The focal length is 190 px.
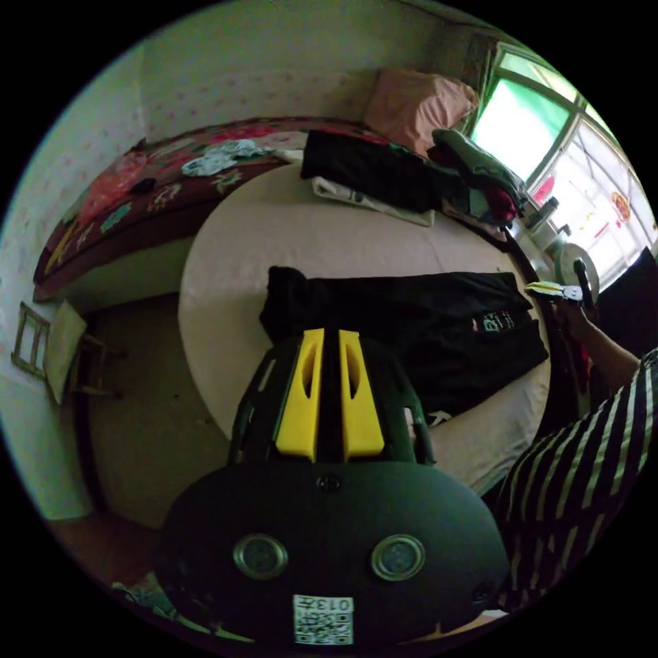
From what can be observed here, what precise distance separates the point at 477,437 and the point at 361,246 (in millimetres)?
487

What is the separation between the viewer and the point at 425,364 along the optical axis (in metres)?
0.31

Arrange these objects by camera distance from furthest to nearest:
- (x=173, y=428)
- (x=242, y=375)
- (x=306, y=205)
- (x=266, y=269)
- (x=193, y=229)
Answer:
1. (x=173, y=428)
2. (x=193, y=229)
3. (x=306, y=205)
4. (x=266, y=269)
5. (x=242, y=375)

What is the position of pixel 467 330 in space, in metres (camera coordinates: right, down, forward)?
(0.296, -0.009, 0.360)

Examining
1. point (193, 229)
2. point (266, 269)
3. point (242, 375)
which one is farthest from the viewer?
point (193, 229)

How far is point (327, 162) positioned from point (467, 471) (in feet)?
2.51

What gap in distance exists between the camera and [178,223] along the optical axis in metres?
0.57

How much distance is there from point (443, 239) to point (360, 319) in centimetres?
44.8

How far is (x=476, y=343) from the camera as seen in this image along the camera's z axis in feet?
1.17

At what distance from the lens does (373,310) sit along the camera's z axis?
324 mm

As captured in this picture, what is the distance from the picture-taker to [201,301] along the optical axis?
0.31m

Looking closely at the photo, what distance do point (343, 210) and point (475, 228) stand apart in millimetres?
562

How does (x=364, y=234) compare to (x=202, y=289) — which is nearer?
(x=202, y=289)

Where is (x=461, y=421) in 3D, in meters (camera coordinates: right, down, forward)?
(0.250, 0.169, 0.298)

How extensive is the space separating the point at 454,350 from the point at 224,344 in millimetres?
418

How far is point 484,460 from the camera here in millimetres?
272

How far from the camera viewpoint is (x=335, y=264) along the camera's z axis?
0.38m

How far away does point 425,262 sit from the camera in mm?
440

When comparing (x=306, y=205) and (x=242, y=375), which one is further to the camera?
(x=306, y=205)

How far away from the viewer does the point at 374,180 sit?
1.398ft

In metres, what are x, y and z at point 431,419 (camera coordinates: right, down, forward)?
(0.164, 0.140, 0.273)

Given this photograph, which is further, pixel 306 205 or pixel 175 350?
pixel 175 350

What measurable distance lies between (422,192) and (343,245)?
0.35 m
